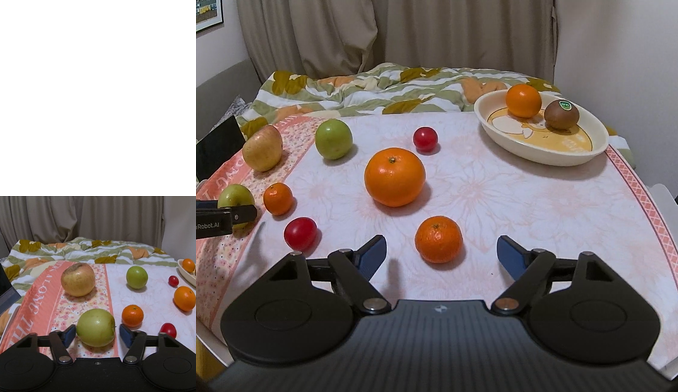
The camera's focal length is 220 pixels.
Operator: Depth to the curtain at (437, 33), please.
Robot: The distance from the camera to the curtain at (437, 33) is 1187mm.
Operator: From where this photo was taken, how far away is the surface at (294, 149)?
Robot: The estimated depth of the surface at (294, 149) from the camera is 313mm.
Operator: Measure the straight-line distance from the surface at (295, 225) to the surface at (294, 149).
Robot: From the surface at (295, 225) to the surface at (294, 149) it is 206mm.
